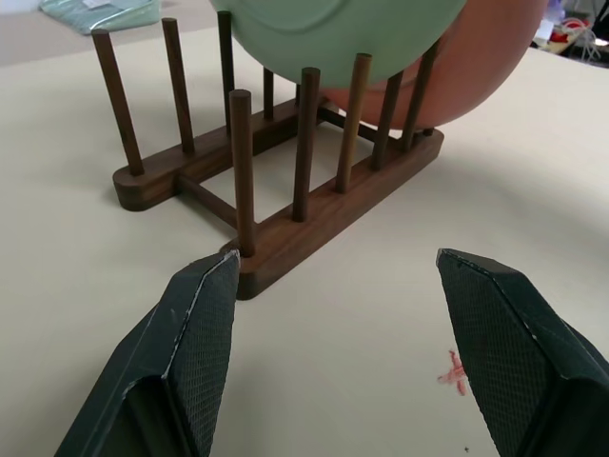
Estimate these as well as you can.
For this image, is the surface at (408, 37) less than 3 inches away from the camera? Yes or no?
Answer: No.
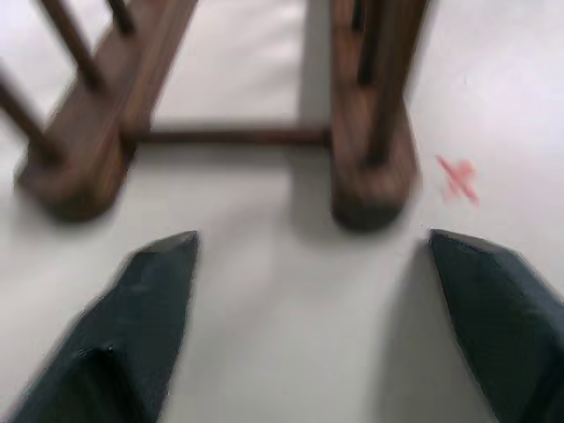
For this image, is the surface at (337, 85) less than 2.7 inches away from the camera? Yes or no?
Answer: No.
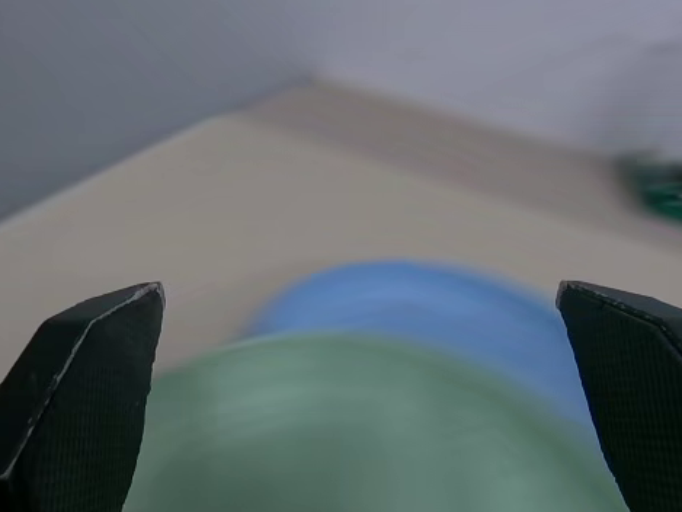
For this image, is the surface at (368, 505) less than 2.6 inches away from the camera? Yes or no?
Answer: No.
